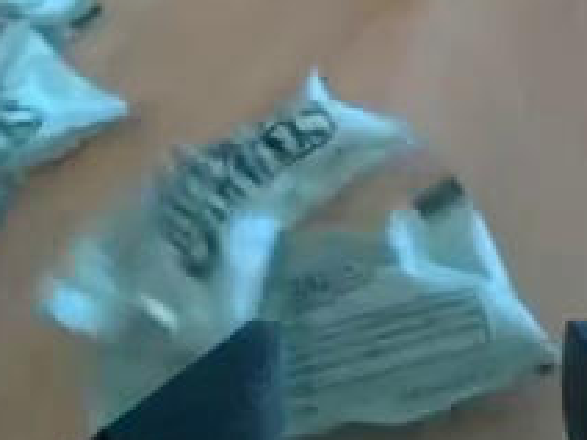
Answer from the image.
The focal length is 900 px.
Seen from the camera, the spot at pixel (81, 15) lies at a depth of 15 centimeters.
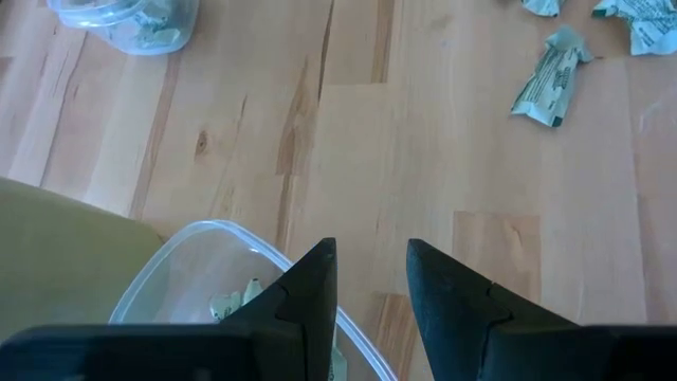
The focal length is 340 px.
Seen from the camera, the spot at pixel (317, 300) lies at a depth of 7 centimeters.
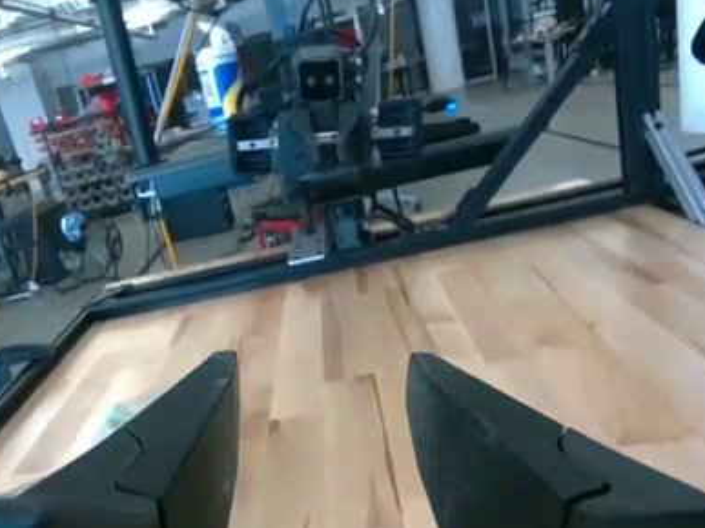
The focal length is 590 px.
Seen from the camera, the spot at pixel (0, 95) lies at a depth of 360 centimeters.
